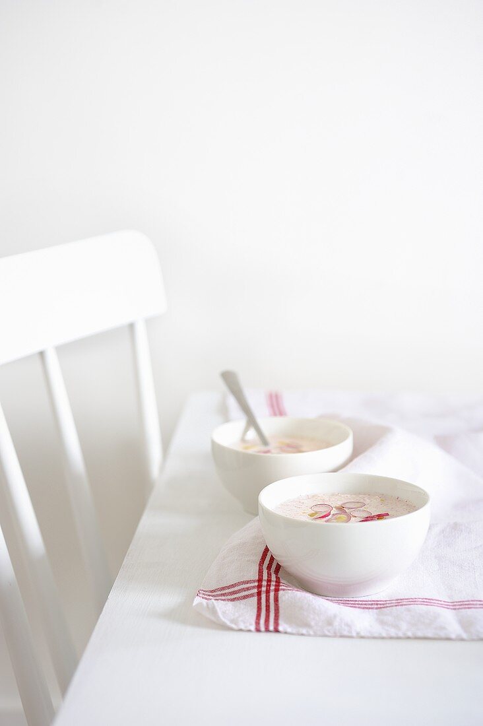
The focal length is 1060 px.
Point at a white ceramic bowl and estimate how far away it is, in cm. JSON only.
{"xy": [343, 542], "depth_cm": 83.7}
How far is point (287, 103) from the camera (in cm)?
153.0
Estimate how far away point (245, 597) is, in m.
0.88
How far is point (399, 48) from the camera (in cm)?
149.4
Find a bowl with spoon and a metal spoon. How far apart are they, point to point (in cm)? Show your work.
Bowl with spoon: at (274, 448), depth ≈ 114.1 cm
Metal spoon: at (243, 402), depth ≈ 117.0 cm
Gap across the image ≈ 5.9 cm
Depth gap = 117.0 - 114.1 = 2.9 cm
Total distance = √(gap across the image² + depth gap²) = √(5.9² + 2.9²) = 6.6 cm
